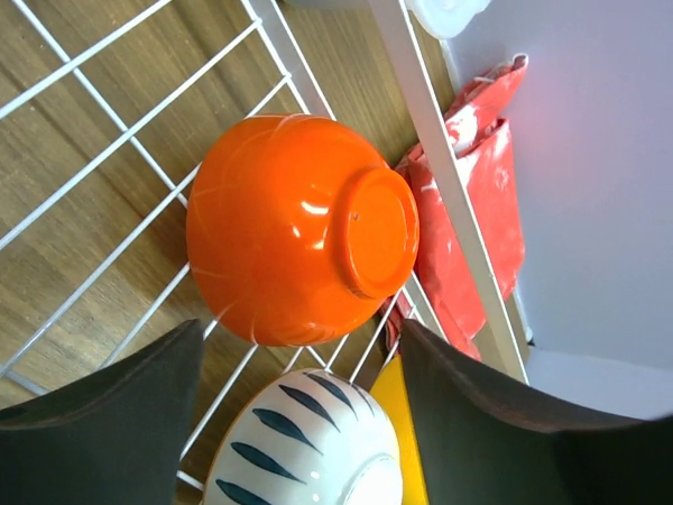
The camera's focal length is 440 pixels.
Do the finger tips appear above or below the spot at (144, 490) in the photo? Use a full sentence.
The finger tips appear above the spot at (144, 490) in the photo.

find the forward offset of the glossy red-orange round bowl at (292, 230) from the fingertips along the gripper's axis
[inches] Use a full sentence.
Along the gripper's pointing direction, the glossy red-orange round bowl at (292, 230) lies ahead of the fingertips by 1.2 in.

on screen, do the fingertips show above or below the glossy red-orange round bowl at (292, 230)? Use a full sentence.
In the shot, the fingertips are below the glossy red-orange round bowl at (292, 230).

